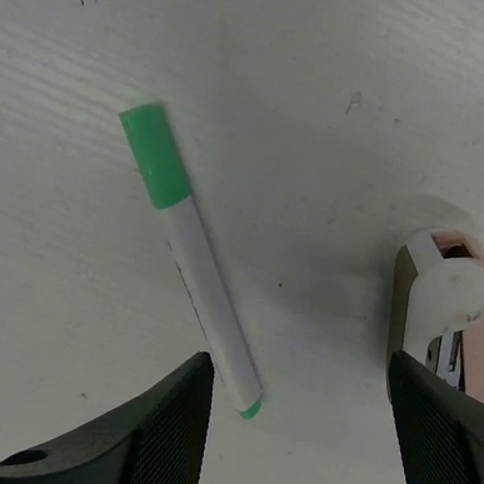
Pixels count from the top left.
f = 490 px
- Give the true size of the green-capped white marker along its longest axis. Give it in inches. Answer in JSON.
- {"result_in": 4.9}
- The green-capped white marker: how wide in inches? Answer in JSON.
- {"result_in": 0.5}
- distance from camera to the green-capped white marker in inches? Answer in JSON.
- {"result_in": 6.0}
